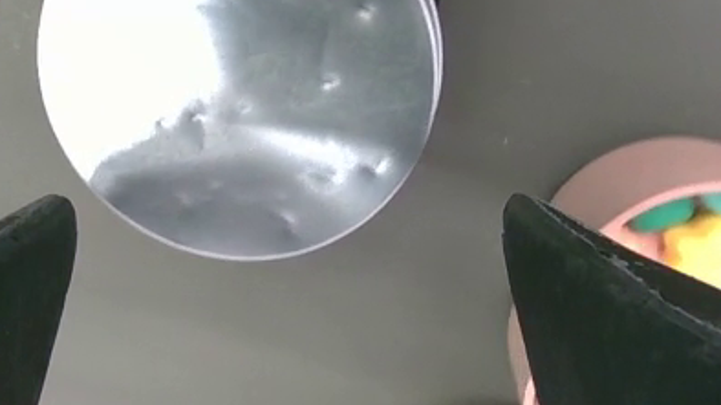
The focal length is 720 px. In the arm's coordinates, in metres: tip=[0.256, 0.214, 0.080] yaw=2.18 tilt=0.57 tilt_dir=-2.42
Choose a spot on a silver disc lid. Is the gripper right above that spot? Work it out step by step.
Silver disc lid: pixel (242, 57)
Where the gripper would land: (288, 210)
Error right in the picture: about -0.009 m
Error up in the picture: about 0.032 m
Picture right, in the arm's axes = (cos(yaw), sin(yaw)) = (cos(2.18), sin(2.18)) = (-0.572, 0.820)
Picture up, in the arm's axes = (-sin(yaw), cos(yaw)) = (-0.820, -0.572)
Move = error right * picture right + error up * picture up = -0.009 * (-0.572, 0.820) + 0.032 * (-0.820, -0.572) = (-0.021, -0.026) m
Target = tip + move = (0.256, 0.214) + (-0.021, -0.026) = (0.235, 0.188) m
Length of the move = sqrt((-0.021)^2 + (-0.026)^2) = 0.033 m
Lined up (within 0.02 m)? 0.033 >= 0.02, so no
